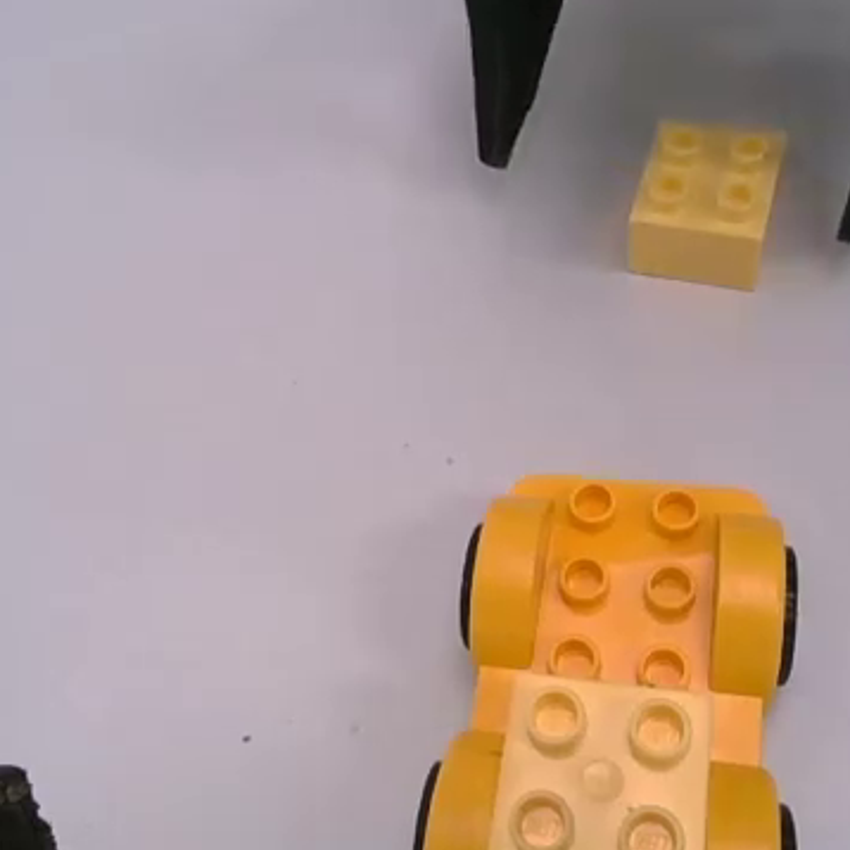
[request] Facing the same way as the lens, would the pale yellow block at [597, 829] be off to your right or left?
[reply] right
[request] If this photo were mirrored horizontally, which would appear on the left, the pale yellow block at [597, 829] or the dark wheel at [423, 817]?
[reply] the pale yellow block
